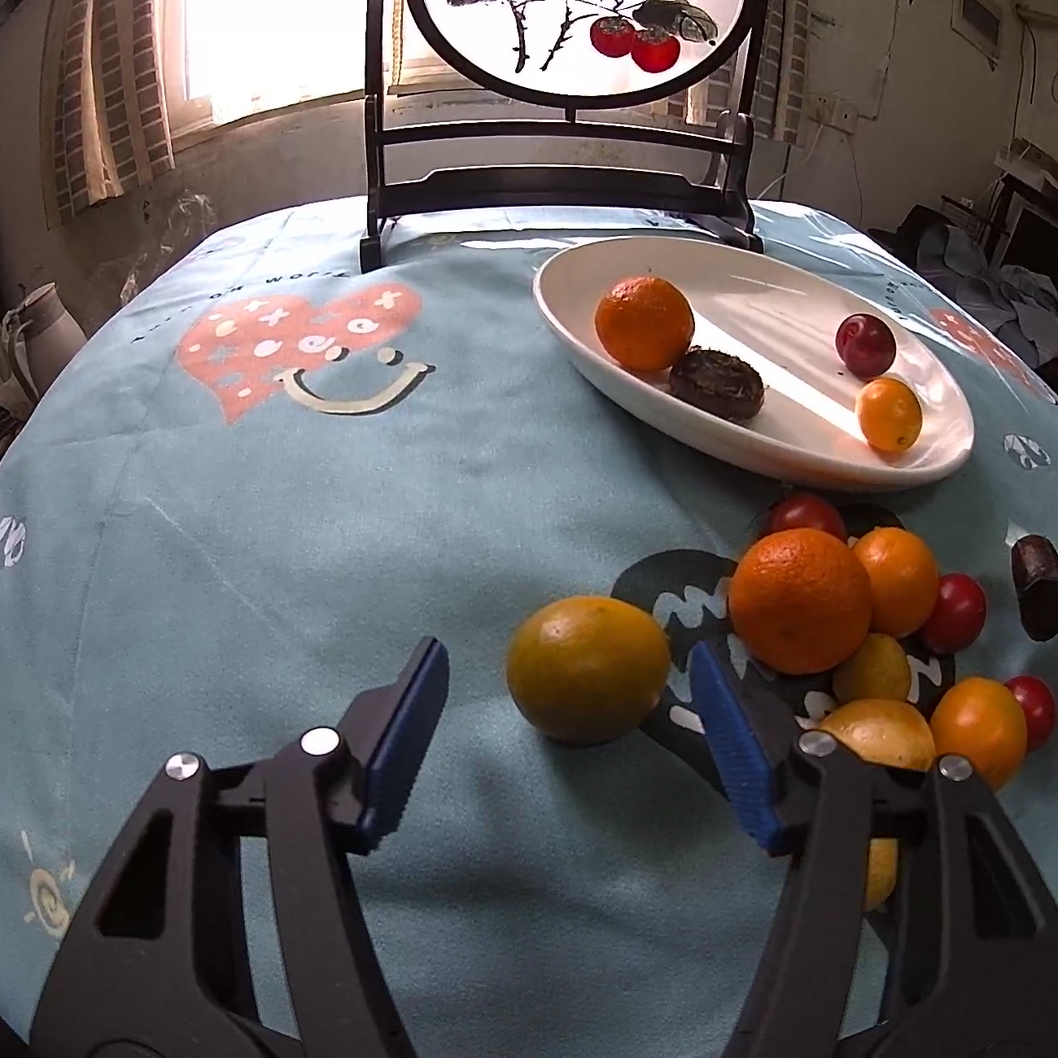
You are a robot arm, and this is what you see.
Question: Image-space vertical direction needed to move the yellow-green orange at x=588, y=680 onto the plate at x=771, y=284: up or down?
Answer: up

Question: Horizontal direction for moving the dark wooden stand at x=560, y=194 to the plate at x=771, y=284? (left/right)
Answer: right

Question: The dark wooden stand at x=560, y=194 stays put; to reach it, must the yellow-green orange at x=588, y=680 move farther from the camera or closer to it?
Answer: farther

